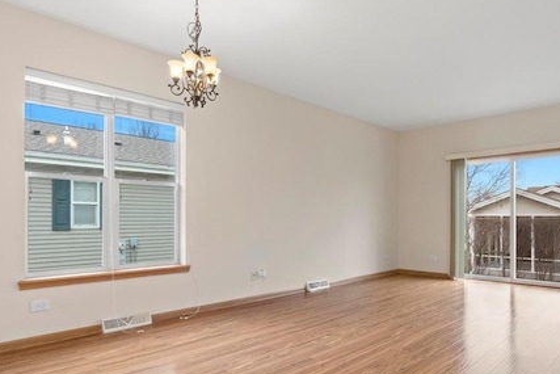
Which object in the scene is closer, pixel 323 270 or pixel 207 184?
pixel 207 184

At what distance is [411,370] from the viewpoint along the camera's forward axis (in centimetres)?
269

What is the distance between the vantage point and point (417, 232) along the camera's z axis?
25.4 feet

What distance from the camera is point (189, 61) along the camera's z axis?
2.94 metres

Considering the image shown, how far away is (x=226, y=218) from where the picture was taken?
15.9 ft

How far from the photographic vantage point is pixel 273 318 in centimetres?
423

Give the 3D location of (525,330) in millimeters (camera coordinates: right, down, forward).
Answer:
(2510, 1472, 3761)

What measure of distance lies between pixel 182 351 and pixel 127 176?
2.03m

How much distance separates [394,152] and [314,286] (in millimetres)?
3743

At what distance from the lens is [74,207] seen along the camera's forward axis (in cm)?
375

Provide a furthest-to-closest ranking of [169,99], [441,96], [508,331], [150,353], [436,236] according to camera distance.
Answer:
1. [436,236]
2. [441,96]
3. [169,99]
4. [508,331]
5. [150,353]

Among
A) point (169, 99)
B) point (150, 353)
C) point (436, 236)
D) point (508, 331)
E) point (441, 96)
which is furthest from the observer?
point (436, 236)

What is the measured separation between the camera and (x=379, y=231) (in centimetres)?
753

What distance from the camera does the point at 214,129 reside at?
15.8ft

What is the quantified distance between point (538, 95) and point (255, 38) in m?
4.53

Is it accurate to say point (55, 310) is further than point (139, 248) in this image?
No

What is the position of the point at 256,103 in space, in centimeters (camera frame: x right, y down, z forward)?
(-34, -116, 540)

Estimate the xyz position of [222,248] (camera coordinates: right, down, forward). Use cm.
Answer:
(-75, 81, 476)

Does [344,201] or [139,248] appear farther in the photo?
[344,201]

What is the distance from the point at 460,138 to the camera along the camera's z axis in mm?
7374

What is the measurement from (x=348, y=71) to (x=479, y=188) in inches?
158

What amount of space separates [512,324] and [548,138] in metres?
3.82

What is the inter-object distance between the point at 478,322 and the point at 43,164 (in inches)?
189
